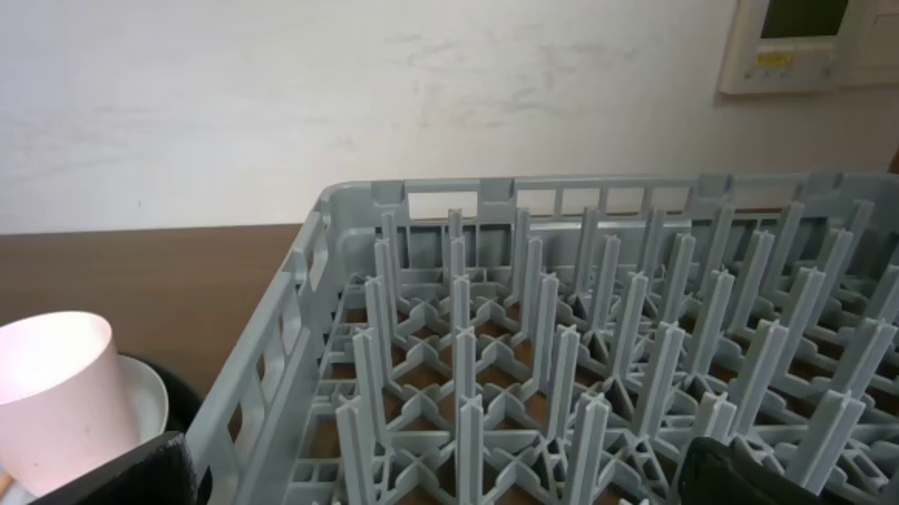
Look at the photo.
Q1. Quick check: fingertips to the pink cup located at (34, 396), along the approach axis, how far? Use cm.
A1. Roughly 11.5 cm.

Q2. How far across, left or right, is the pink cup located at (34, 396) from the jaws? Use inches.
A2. 7.3 in to the left.

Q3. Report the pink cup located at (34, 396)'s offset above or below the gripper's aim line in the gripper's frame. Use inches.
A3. 3.0 in down.

